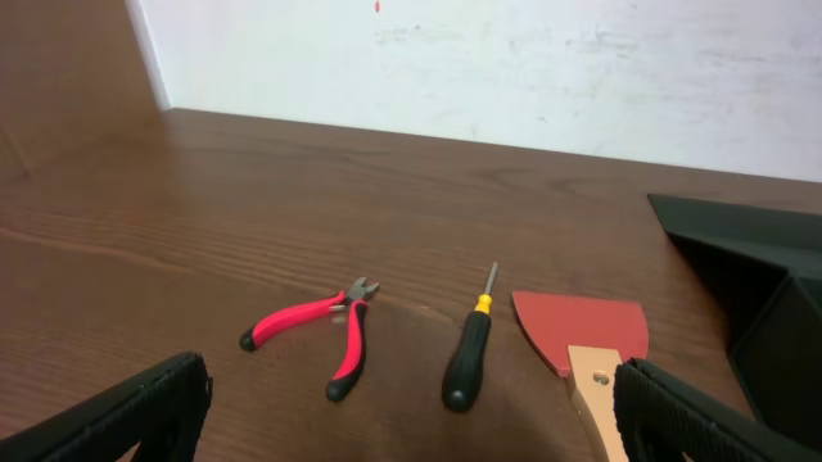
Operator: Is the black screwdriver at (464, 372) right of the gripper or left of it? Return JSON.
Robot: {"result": "right"}
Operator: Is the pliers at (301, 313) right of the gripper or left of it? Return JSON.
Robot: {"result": "left"}
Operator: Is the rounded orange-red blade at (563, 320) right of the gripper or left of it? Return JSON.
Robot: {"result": "right"}
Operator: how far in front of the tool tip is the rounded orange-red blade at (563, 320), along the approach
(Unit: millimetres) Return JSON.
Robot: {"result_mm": 176}
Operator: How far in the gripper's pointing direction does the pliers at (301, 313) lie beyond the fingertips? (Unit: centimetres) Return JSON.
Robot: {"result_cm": 18.0}
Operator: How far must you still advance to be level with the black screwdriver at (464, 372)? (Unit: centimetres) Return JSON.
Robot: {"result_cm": 12.6}
